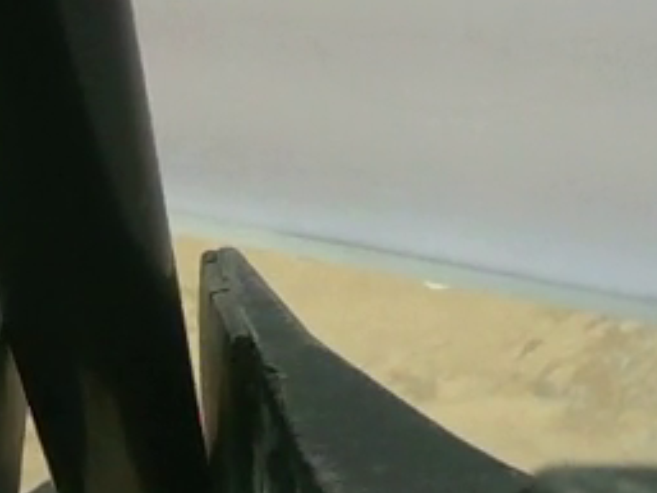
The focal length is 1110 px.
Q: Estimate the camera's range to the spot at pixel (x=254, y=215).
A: Depth: 0.636 meters.
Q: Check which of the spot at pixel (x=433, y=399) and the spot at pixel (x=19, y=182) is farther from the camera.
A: The farther one is the spot at pixel (x=433, y=399).
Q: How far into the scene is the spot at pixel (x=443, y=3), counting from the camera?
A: Roughly 0.526 meters from the viewpoint.
